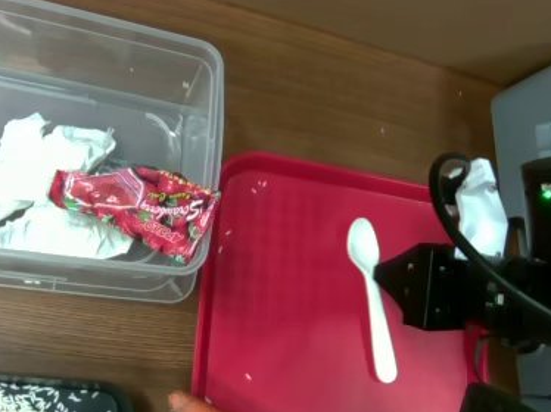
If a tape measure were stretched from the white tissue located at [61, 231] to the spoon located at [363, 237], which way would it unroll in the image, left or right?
right
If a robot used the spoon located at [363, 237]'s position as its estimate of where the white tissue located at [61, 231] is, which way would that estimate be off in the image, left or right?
right
